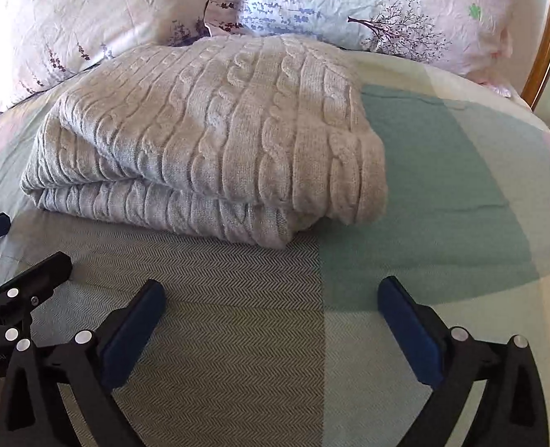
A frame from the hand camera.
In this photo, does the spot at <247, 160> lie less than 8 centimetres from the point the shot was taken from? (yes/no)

no

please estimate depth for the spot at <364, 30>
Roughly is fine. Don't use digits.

twenty-five centimetres

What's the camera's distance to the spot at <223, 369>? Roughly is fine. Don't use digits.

ten centimetres

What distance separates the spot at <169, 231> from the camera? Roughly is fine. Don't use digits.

fourteen centimetres

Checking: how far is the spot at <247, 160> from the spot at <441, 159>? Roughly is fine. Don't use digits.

eighteen centimetres

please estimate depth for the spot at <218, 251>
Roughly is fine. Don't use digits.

fourteen centimetres

